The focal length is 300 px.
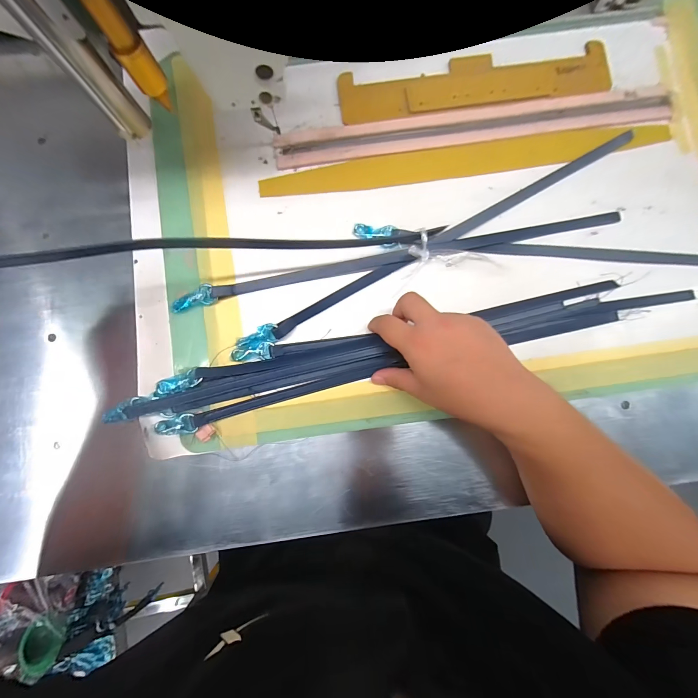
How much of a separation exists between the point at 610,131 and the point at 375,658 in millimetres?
557

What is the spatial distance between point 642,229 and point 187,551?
2.045ft

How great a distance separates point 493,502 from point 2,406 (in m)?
0.54

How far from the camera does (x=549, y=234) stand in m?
0.35

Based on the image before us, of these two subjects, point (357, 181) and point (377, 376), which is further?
point (357, 181)

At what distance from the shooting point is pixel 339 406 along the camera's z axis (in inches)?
13.52

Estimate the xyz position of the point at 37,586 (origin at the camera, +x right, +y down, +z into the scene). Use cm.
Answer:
(-50.3, 38.4, 48.4)

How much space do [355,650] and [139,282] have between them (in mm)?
395

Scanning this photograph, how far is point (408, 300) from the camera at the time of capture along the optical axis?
29.7 centimetres

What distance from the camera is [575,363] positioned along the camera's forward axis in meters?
0.34

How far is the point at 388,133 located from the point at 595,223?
264mm

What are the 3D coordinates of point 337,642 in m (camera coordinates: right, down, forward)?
(-0.008, 0.196, 0.201)

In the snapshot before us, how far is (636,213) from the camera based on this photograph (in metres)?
0.35

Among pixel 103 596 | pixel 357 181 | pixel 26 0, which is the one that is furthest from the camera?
pixel 103 596

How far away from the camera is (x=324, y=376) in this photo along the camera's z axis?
13.14 inches

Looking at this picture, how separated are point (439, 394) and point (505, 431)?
5.9cm

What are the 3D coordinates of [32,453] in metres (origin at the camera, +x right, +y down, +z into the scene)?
(-0.369, 0.122, 0.350)

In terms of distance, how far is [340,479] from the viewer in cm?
33.0

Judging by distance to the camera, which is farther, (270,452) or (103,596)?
(103,596)

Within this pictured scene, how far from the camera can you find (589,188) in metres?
0.36

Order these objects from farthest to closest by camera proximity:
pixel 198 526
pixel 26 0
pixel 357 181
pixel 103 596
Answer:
pixel 103 596
pixel 357 181
pixel 198 526
pixel 26 0

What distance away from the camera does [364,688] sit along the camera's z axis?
0.18m

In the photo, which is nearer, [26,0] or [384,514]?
[26,0]
